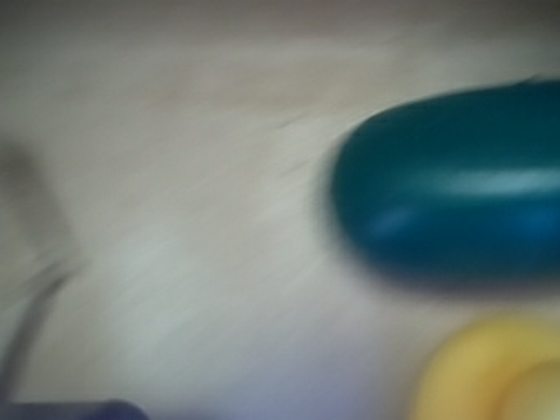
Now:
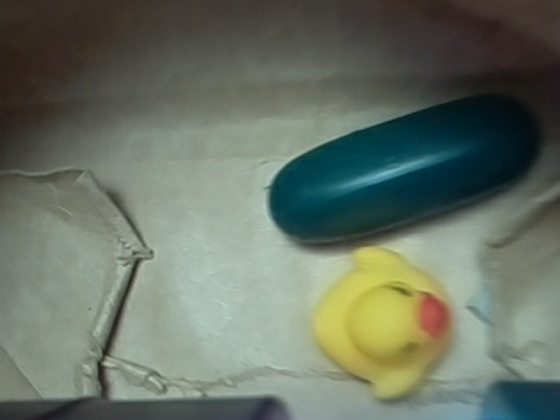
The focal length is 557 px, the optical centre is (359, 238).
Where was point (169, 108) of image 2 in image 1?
[134, 6]
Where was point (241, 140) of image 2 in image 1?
[261, 76]
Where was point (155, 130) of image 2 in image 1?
[107, 44]
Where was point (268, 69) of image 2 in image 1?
out of view
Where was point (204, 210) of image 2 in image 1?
[182, 200]
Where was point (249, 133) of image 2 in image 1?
[278, 65]
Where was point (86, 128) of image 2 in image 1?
out of view
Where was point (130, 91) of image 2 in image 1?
out of view
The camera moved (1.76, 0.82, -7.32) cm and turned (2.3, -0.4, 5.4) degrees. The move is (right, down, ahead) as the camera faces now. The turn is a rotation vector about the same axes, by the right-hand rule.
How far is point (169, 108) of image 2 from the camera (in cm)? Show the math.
Match in image 1: (134, 6)
Lens distortion: too large to triangulate
Depth by eye ≈ 16.1 cm
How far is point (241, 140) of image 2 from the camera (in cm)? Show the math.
Match in image 1: (261, 76)
Lens distortion: small
Without the rotation = (261, 76) rotated by (-2.3, 0.4, -5.4) degrees = (252, 110)
Shift in y = 110 - 140 = -30 px
Pixels from centre = 110 - 238 = -128 px
Depth = (focal length · move down - pixels from centre · move ahead) / shift = (557 · 0.82 - (-128) · (-7.32)) / (-30) = (456.74 - 936.96) / (-30) = -480.22 / (-30) = 16.0 cm
